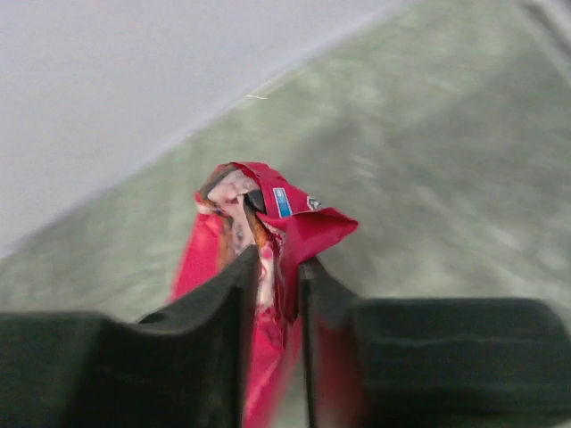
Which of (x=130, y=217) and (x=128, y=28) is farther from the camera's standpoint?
(x=130, y=217)

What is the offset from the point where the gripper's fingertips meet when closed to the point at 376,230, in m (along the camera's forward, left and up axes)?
(0.119, -0.068, 0.002)

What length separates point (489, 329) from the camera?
1.29 inches

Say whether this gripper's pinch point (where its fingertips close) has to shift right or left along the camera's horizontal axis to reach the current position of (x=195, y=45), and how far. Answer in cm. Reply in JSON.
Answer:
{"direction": "left", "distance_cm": 8.0}

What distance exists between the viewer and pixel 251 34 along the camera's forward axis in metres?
0.305

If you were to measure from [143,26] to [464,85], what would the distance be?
0.255 meters

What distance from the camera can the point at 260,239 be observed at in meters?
0.163

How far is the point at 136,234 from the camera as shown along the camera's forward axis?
1.336ft

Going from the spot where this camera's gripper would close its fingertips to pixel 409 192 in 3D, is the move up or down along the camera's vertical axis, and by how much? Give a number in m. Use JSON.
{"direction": "up", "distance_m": 0.031}

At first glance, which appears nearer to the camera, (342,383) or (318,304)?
(342,383)

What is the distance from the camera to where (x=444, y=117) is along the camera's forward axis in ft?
0.870

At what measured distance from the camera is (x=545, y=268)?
8.30 inches

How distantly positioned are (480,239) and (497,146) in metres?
0.067

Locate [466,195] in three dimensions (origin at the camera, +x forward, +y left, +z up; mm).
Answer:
(244, -121, 11)

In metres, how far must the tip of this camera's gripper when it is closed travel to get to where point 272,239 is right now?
0.013

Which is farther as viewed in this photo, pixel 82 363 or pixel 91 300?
pixel 91 300

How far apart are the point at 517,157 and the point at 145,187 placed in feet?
1.236

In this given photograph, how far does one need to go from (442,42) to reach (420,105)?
2.25 inches

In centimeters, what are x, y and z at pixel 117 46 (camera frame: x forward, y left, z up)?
(28.7, 14.4, 13.6)

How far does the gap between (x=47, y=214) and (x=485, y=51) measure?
54.7cm

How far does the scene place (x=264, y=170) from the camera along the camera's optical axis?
0.182 m

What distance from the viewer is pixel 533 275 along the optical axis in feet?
0.699

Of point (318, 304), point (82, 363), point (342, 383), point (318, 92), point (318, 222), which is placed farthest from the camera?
point (318, 92)

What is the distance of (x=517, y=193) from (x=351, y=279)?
0.419ft

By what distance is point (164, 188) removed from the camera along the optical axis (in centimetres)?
40.3

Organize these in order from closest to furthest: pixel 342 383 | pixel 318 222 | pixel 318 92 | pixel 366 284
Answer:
pixel 342 383 < pixel 318 222 < pixel 366 284 < pixel 318 92

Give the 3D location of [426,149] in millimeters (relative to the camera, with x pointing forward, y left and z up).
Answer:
(266, -102, 47)
